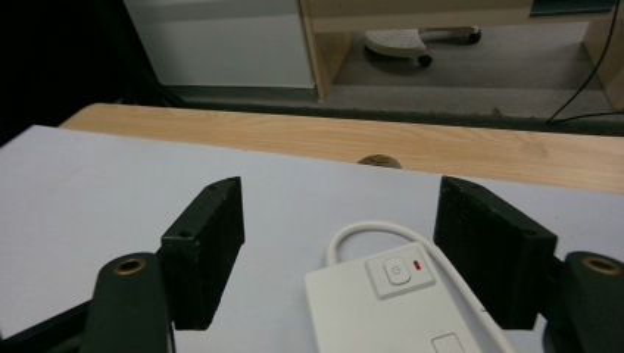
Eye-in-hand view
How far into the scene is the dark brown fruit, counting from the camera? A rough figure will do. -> There isn't a dark brown fruit in this view.
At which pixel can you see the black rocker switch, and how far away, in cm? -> This photo doesn't show any black rocker switch.
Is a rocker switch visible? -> Yes.
